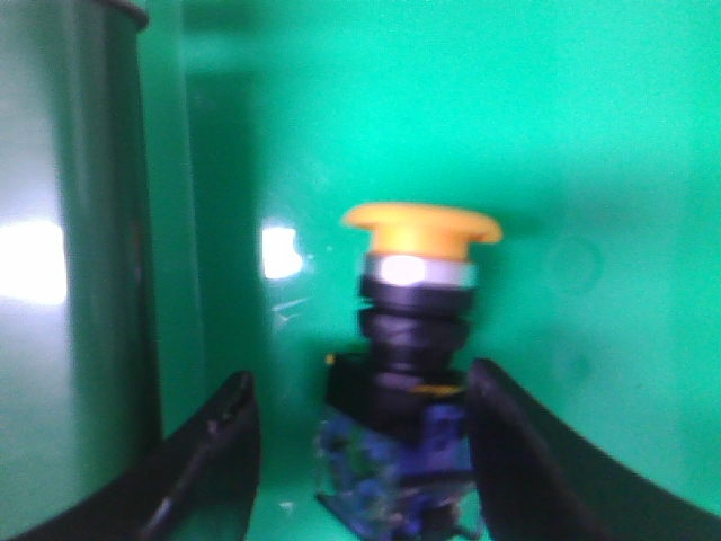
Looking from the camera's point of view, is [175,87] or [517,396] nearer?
[517,396]

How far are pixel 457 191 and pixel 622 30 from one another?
6.5 cm

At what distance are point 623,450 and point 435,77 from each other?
0.400 feet

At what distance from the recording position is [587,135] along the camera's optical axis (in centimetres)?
16.1

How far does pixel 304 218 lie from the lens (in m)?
0.161

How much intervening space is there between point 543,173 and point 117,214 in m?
0.116

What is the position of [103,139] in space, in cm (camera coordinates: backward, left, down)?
(-9.8, 4.4, -2.1)

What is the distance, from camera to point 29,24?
9.2 centimetres

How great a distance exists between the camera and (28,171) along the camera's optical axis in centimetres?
9.4

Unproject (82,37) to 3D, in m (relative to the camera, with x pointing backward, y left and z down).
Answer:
(-0.095, 0.046, -0.037)

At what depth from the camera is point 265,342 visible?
0.163 meters

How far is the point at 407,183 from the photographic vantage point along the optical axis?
0.161 metres

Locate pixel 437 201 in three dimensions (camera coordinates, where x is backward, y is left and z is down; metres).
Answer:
(-0.162, -0.023, -0.016)

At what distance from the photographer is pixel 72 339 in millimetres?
96

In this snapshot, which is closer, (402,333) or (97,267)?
(97,267)

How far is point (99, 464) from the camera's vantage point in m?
0.097

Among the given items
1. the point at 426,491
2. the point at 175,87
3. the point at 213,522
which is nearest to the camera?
the point at 213,522

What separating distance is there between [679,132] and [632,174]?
18 millimetres

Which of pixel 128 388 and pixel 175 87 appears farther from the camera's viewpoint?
pixel 175 87

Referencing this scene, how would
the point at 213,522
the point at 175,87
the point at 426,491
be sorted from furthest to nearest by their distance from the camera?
the point at 175,87 > the point at 426,491 > the point at 213,522

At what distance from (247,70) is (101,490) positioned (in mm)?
120

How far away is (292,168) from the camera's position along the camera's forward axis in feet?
0.527

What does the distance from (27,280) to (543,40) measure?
0.143m
